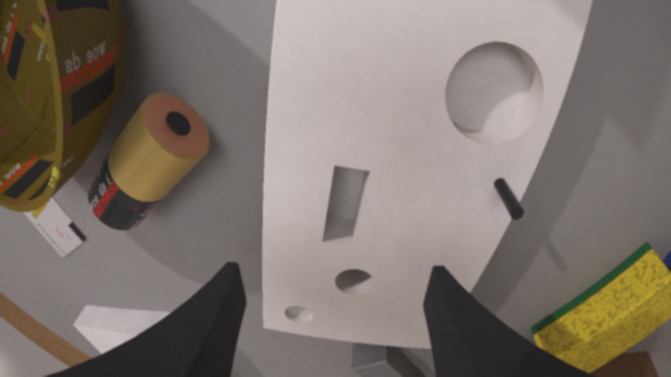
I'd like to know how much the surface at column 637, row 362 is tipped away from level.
about 90°
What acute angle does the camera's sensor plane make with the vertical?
about 57°
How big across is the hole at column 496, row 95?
about 0.036 m
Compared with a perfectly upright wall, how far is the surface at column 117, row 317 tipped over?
about 0°
